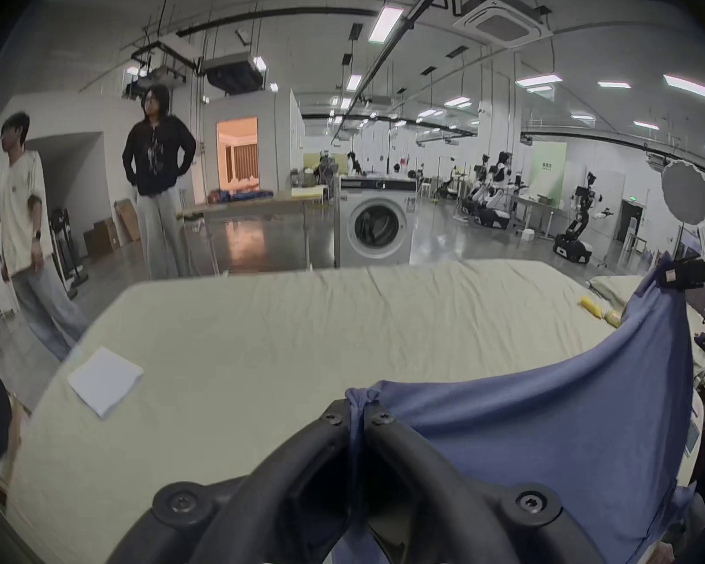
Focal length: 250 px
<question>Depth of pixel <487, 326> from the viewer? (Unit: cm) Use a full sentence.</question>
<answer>The estimated depth of pixel <487, 326> from the camera is 58.3 cm.</answer>
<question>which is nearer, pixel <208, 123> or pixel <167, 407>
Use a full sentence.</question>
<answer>The nearer to the camera, of pixel <208, 123> and pixel <167, 407>, is pixel <167, 407>.</answer>
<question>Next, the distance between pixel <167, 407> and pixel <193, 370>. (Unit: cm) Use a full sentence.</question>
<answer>Pixel <193, 370> lies at a distance from pixel <167, 407> of about 10.4 cm.</answer>
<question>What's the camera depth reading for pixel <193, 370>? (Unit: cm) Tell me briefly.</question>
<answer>By my estimate, pixel <193, 370> is 42.4 cm from the camera.</answer>
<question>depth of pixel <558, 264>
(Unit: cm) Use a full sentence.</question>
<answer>From the viewpoint of this photo, pixel <558, 264> is 279.9 cm away.</answer>
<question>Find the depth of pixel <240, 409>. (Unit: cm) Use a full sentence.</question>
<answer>In this image, the depth of pixel <240, 409> is roughly 36.1 cm.</answer>
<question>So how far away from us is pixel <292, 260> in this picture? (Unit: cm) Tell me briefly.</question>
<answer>Looking through the camera, pixel <292, 260> is about 252.0 cm away.</answer>
